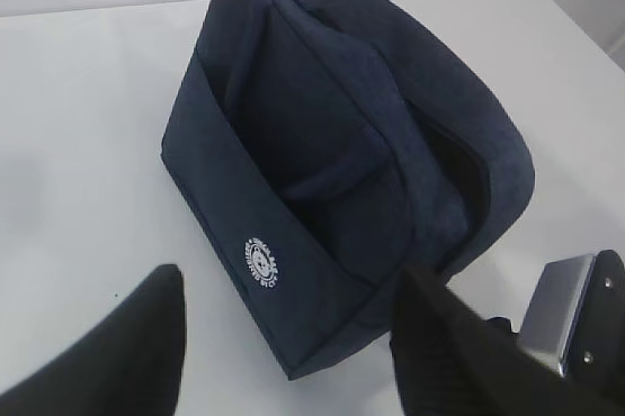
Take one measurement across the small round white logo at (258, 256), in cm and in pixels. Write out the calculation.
True size ~ 3.5 cm
Opposite edges: (249, 238), (273, 287)
Size in the image = sqrt((273 - 249)**2 + (287 - 238)**2) = 55 px
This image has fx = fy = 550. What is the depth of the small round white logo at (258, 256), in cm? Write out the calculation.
Distance = focal length * true size / size in the image = 550 * 3.5 / 55 = 35.0 cm
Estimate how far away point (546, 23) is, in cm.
76.7
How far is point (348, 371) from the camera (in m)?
0.40
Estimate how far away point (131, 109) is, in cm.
48.6
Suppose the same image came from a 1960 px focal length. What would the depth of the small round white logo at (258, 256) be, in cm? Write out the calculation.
Distance = focal length * true size / size in the image = 1960 * 3.5 / 55 = 124.7 cm
